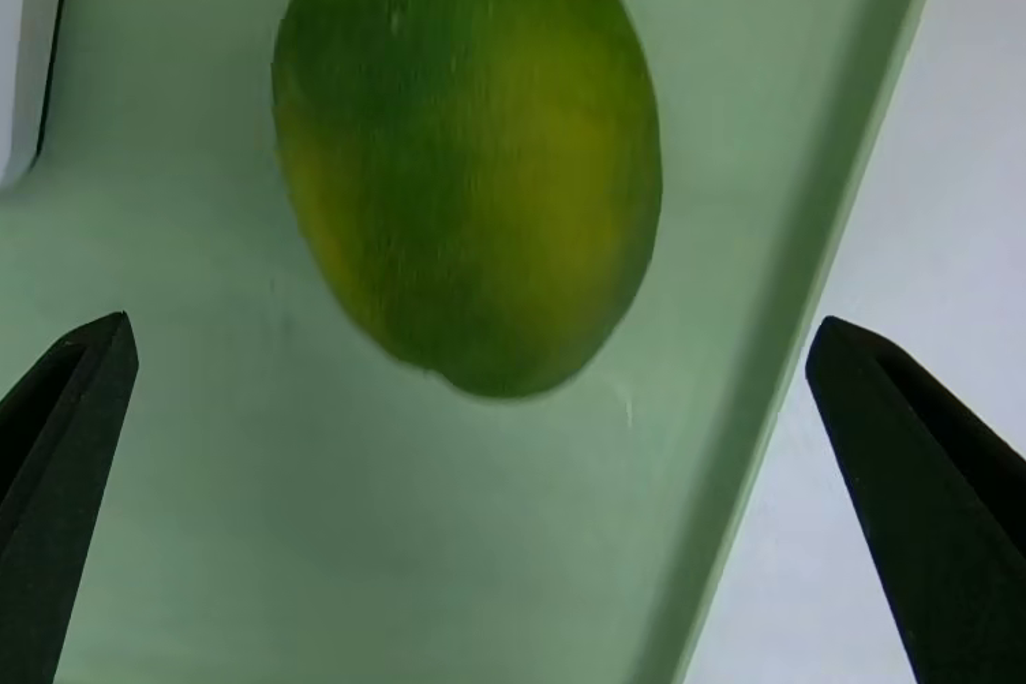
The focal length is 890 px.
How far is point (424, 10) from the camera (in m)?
0.129
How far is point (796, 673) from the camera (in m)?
0.227
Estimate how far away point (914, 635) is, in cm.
9.2
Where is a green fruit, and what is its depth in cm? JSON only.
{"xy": [468, 141], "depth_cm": 13.0}
